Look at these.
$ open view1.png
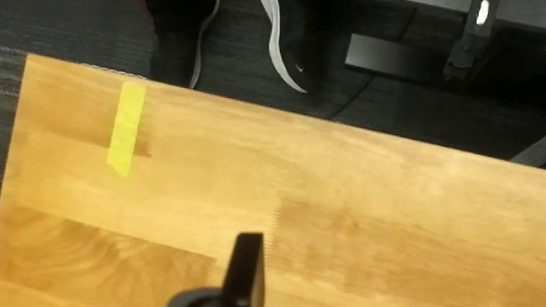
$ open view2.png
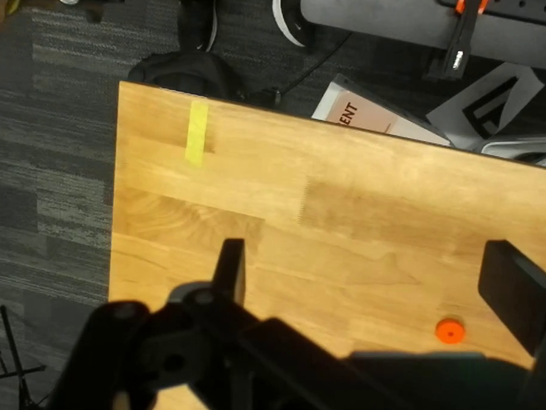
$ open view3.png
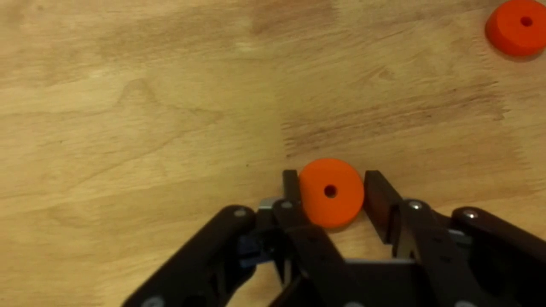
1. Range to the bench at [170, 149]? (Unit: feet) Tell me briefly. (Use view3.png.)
It's roughly 0.6 feet from the lens.
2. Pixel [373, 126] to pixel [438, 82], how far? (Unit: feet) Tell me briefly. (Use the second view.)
I'd say 1.5 feet.
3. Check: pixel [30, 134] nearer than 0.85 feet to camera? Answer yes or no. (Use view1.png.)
No
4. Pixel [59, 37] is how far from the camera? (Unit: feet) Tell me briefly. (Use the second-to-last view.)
I'd estimate 4.8 feet.
